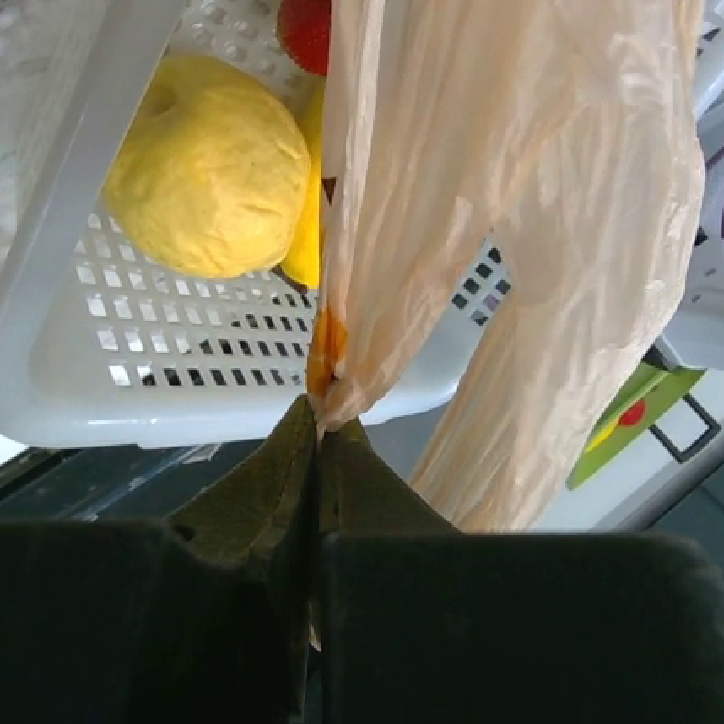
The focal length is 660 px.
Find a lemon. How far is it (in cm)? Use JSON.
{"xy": [206, 179], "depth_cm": 20.7}
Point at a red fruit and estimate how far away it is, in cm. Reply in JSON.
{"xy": [304, 19], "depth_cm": 22.6}
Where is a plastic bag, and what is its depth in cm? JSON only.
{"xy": [510, 81], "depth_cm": 13.5}
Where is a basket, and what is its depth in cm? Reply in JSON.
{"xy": [105, 348], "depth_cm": 21.9}
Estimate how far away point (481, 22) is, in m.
0.132
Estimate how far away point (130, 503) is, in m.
0.442
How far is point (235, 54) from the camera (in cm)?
26.0
